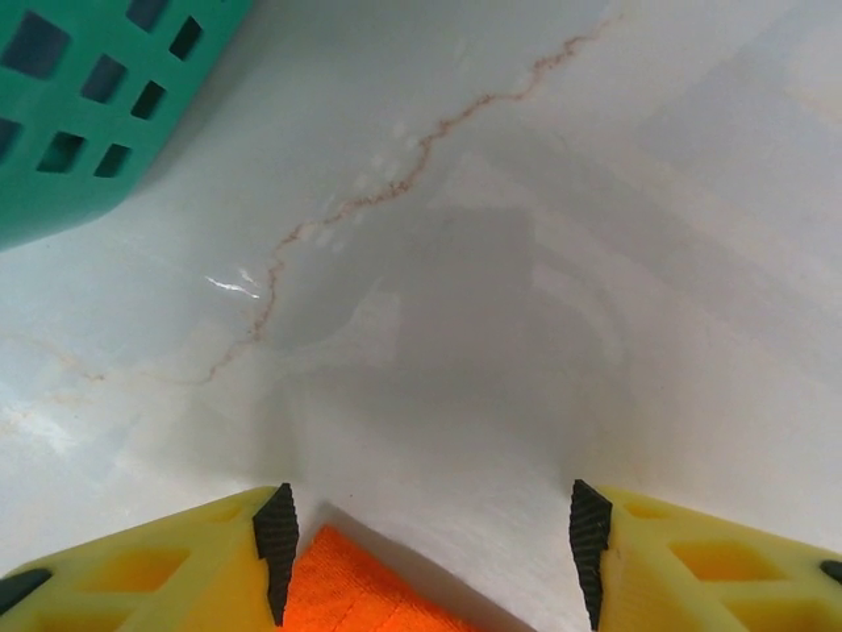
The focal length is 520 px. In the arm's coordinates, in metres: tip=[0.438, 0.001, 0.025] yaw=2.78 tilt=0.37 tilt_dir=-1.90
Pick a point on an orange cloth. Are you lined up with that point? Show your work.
Orange cloth: pixel (344, 591)
Going straight down, the gripper lands at: (430, 492)
Gap right in the picture ≈ -0.018 m
Gap up in the picture ≈ -0.021 m
Picture right, in the arm's axes = (cos(yaw), sin(yaw)) = (cos(2.78), sin(2.78)) = (-0.935, 0.354)
Picture up, in the arm's axes = (-sin(yaw), cos(yaw)) = (-0.354, -0.935)
Move = gap right × picture right + gap up × picture up = -0.018 × (-0.935, 0.354) + (-0.021) × (-0.354, -0.935) = (0.024, 0.013) m
Target = tip + move = (0.438, 0.001) + (0.024, 0.013) = (0.462, 0.014) m
Length of the move = √(0.024² + 0.013²) = 0.027 m
Lined up (within 0.02 m)? 0.027 ≥ 0.02, so no
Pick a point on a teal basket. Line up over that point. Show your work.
Teal basket: pixel (100, 75)
Going straight down, the gripper lands at: (430, 492)
Gap right in the picture ≈ -0.042 m
Gap up in the picture ≈ 0.069 m
Picture right, in the arm's axes = (cos(yaw), sin(yaw)) = (cos(2.78), sin(2.78)) = (-0.935, 0.354)
Picture up, in the arm's axes = (-sin(yaw), cos(yaw)) = (-0.354, -0.935)
Move = gap right × picture right + gap up × picture up = -0.042 × (-0.935, 0.354) + 0.069 × (-0.354, -0.935) = (0.015, -0.079) m
Target = tip + move = (0.438, 0.001) + (0.015, -0.079) = (0.453, -0.078) m
Length of the move = √(0.015² + (-0.079)²) = 0.080 m
Lined up to begin with (within 0.02 m)? 0.080 ≥ 0.02, so no
